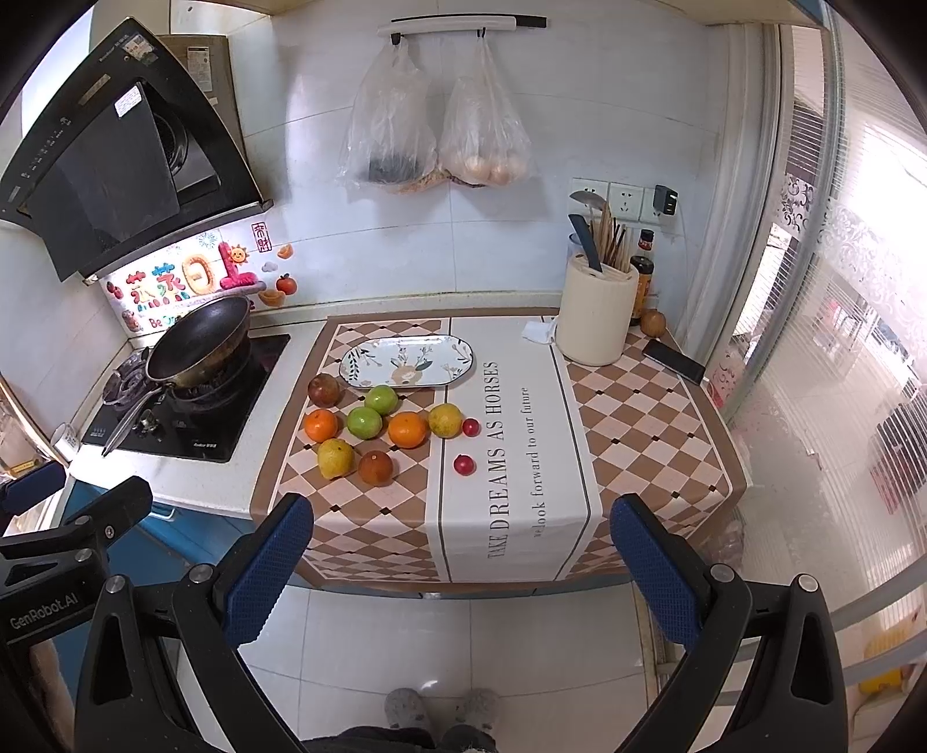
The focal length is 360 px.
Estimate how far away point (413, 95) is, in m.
0.48
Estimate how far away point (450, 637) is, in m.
1.02
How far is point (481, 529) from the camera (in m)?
0.52
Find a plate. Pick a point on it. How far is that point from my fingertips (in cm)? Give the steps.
Where the fingertips would meet: at (463, 492), depth ~ 12.9 cm
Plate: at (406, 361), depth ~ 76.7 cm
Forward = object depth - fingertip depth = 76.7 - 12.9 = 63.8 cm
Right of the fingertips ~ -11.7 cm
Down from the fingertips ~ -10.7 cm
Distance = sqrt(forward**2 + right**2 + down**2) = sqrt(63.8**2 + (-11.7)**2 + (-10.7)**2) = 65.7 cm
